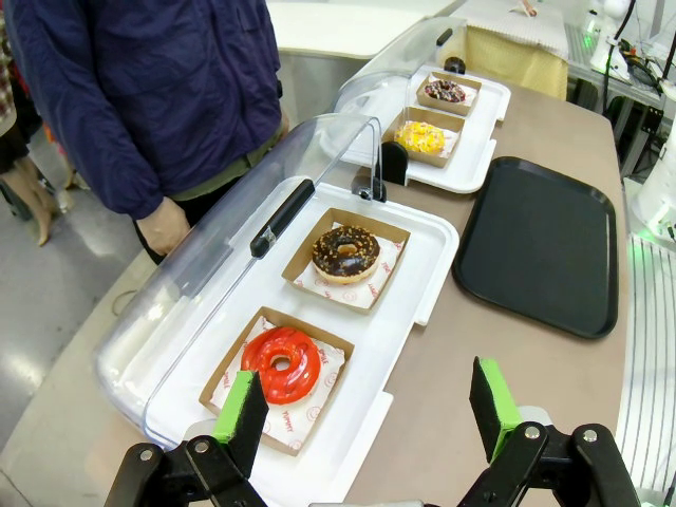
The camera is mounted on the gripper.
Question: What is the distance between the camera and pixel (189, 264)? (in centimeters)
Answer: approximately 31.4 centimeters

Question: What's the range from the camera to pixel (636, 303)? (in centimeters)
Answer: approximately 58.5 centimeters

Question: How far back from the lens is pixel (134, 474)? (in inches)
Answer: approximately 3.3 inches

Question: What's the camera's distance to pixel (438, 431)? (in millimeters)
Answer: approximately 390 millimeters

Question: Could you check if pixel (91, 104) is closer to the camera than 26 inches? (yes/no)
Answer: yes

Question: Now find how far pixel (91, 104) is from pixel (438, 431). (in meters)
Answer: approximately 0.603 meters

